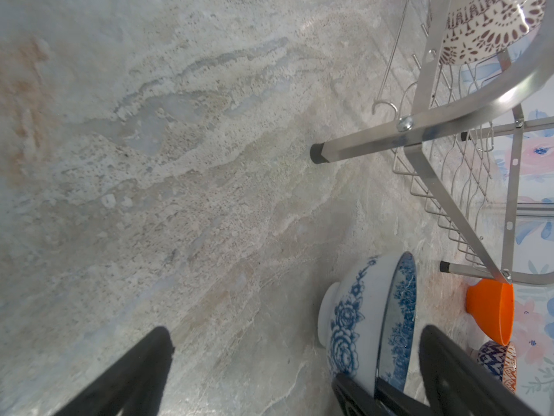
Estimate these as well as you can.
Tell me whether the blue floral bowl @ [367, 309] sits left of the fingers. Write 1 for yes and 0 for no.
0
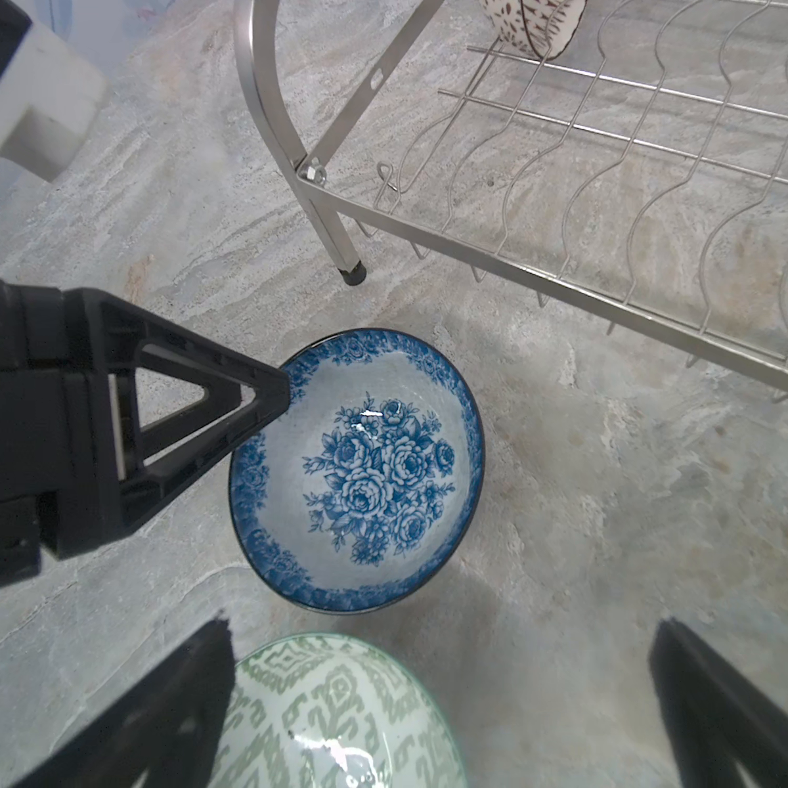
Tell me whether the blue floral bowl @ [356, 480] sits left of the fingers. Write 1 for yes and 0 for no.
1
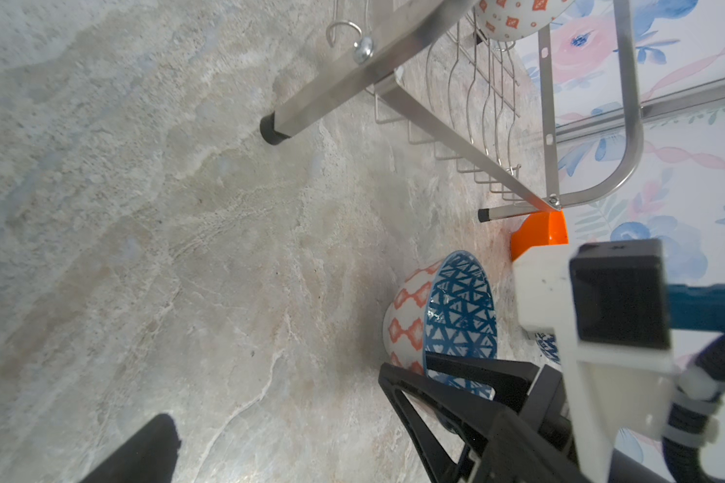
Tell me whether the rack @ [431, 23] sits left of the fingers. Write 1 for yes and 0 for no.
0
